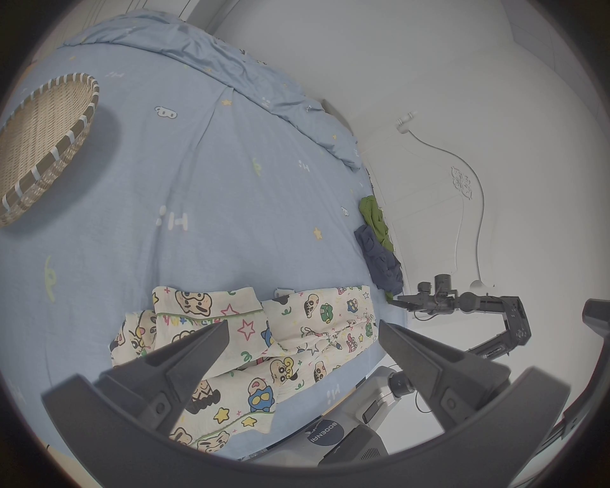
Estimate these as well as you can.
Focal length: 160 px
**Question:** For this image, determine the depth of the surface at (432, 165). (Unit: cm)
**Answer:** 82.5 centimeters

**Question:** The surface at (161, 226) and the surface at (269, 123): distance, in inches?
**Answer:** 18.5 inches

